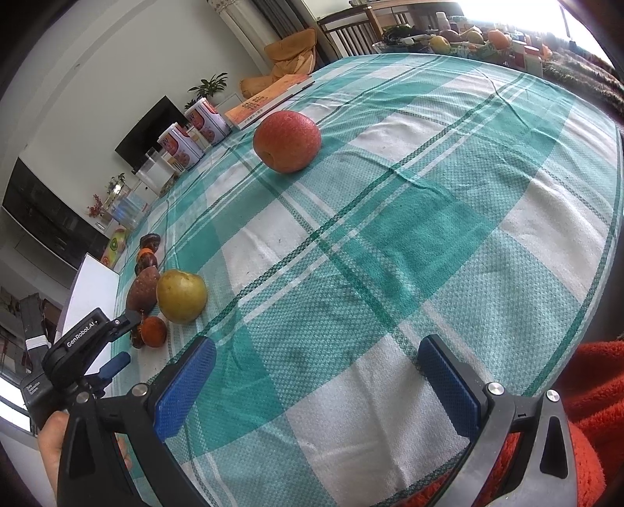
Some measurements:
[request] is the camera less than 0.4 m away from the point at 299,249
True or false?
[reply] true
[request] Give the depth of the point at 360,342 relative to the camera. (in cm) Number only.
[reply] 12.6
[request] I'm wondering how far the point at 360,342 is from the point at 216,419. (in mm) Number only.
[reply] 118
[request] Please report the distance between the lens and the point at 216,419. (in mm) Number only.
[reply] 136
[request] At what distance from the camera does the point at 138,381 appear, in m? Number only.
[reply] 0.202
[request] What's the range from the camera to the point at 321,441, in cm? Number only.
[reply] 10.5
